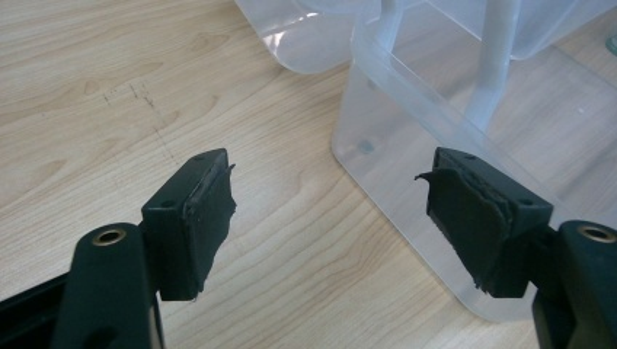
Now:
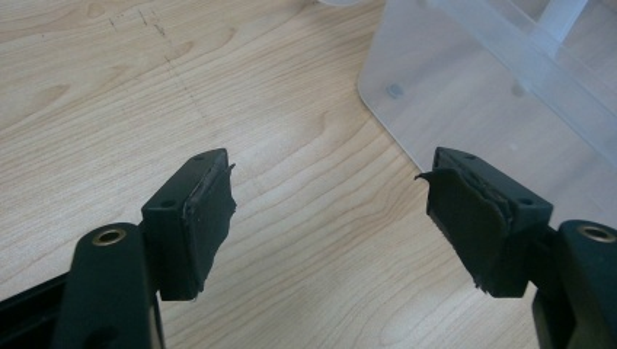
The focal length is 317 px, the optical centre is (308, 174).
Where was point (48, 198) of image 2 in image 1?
[43, 271]
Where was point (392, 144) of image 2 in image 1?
[364, 199]
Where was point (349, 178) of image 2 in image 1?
[325, 234]
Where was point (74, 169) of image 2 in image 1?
[69, 241]
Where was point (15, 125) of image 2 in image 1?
[15, 202]
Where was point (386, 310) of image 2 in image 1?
out of view
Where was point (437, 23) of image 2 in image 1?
[388, 102]
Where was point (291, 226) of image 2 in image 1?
[271, 285]
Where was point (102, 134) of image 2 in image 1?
[95, 205]
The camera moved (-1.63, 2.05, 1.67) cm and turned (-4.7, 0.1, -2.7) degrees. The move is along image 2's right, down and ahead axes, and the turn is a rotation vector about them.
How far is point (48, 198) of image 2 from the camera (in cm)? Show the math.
Same point in image 1: (43, 271)
Lens distortion: small
Without the rotation = (43, 271) rotated by (4.7, -0.1, 2.7) degrees = (44, 231)
Parallax in y = 231 - 198 = 33 px
Pixels from centre = 231 - 174 = 57 px
Depth = (focal length · move down - pixels from centre · move ahead) / parallax = (317 · 2.05 - 57 · 1.67) / 33 = (649.85 - 95.19) / 33 = 554.66 / 33 = 16.8 cm
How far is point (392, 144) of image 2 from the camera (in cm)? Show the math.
Same point in image 1: (364, 199)
Lens distortion: small
Without the rotation = (364, 199) rotated by (4.7, -0.1, 2.7) degrees = (363, 176)
Parallax in y = 176 - 144 = 32 px
Pixels from centre = 176 - 174 = 2 px
Depth = (focal length · move down - pixels from centre · move ahead) / parallax = (317 · 2.05 - 2 · 1.67) / 32 = (649.85 - 3.34) / 32 = 646.51 / 32 = 20.2 cm
